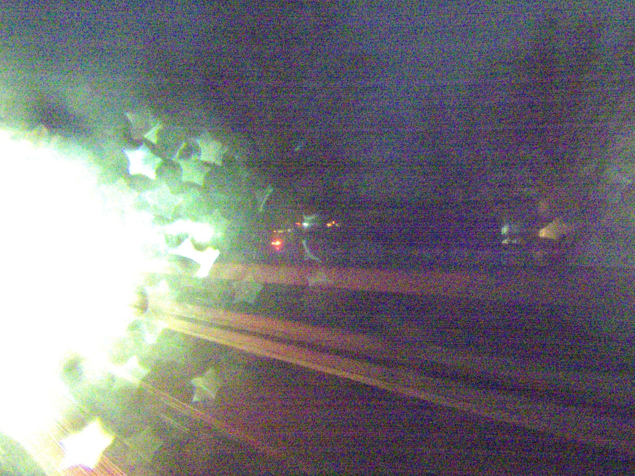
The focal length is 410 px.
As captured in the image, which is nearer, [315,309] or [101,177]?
[315,309]

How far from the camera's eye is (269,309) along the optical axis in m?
15.2

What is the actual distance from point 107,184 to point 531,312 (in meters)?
41.1

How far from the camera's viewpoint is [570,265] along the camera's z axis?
2138 cm

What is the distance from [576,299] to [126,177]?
40.6 metres

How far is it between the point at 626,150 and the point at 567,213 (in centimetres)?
392

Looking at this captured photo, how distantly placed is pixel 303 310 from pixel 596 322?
47.8ft

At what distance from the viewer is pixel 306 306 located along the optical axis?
18300 mm

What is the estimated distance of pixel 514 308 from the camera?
2374mm

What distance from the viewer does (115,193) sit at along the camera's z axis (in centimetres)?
4013

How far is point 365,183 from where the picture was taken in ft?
48.9

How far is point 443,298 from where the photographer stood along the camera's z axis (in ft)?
8.80

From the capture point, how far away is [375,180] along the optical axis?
1297 cm

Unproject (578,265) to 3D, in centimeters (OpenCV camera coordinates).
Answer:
(1413, 147, 2181)

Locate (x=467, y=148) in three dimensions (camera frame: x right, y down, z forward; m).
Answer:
(7.45, -4.29, 20.15)

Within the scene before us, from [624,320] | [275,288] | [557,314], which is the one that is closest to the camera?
[624,320]

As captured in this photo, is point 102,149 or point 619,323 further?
point 102,149

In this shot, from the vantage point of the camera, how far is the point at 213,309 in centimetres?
1320

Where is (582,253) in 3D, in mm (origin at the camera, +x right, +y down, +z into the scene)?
(14514, 842, 22045)

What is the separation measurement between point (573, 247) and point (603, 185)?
4.29 meters

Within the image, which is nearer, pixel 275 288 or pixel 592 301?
pixel 592 301

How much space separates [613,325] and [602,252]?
61.8 feet

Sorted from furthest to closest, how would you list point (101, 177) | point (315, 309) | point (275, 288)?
point (101, 177) → point (315, 309) → point (275, 288)
